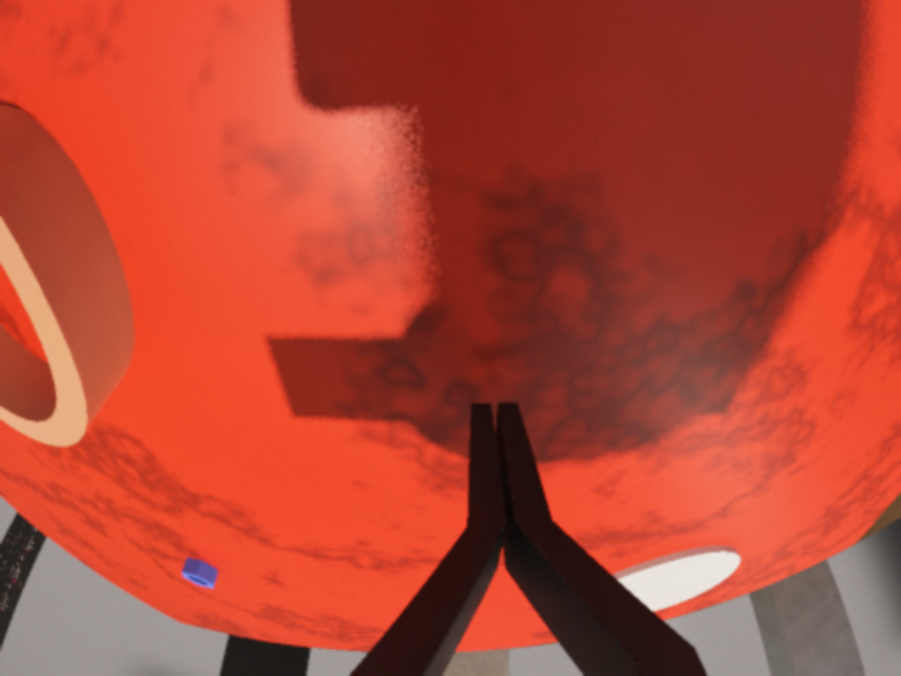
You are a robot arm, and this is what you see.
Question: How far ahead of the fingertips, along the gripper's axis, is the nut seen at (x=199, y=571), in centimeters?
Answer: 1.9 cm.

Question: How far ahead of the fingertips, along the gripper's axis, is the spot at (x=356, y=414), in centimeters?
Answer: 1.2 cm.

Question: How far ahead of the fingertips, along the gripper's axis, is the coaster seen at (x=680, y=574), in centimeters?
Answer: 1.2 cm.

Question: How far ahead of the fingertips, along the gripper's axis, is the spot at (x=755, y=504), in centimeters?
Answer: 1.1 cm.

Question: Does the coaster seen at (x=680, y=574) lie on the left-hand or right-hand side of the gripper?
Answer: Right.

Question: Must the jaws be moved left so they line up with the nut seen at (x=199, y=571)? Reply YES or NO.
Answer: YES.

